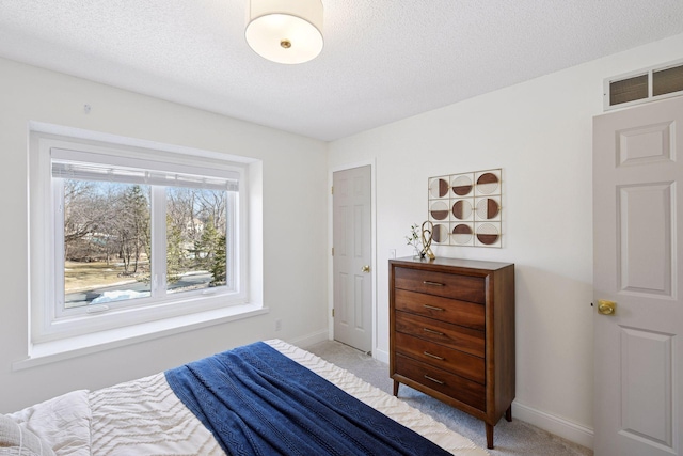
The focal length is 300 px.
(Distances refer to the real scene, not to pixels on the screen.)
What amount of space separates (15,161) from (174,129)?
1.03 meters

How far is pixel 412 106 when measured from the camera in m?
2.71

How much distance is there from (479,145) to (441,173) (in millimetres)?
386

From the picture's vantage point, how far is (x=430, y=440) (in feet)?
3.83

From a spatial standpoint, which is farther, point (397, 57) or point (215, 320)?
point (215, 320)

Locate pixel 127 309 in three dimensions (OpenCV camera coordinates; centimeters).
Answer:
(-188, 71, 267)

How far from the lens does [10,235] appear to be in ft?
6.40

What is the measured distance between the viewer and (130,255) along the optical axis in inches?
107

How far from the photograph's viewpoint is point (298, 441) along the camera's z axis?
1.12 m

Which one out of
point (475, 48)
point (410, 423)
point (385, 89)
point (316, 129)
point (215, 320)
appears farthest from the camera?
point (316, 129)

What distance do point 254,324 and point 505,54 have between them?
3099 millimetres

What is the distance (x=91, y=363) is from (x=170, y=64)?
2187 millimetres

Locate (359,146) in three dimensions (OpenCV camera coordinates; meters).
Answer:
(0.20, -0.92, 3.45)

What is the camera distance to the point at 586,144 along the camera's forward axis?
6.48ft

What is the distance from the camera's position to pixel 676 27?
1.65m

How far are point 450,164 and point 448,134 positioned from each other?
0.28 m

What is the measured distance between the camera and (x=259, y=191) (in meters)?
3.26

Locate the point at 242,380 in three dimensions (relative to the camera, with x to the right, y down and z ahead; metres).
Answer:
(-0.51, 0.79, 1.57)

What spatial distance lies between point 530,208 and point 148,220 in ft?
10.5

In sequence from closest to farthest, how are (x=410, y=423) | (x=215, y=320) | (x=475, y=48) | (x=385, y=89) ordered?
1. (x=410, y=423)
2. (x=475, y=48)
3. (x=385, y=89)
4. (x=215, y=320)

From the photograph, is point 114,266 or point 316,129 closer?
point 114,266

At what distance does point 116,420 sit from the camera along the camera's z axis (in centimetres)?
128

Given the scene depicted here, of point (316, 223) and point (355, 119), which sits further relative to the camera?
point (316, 223)
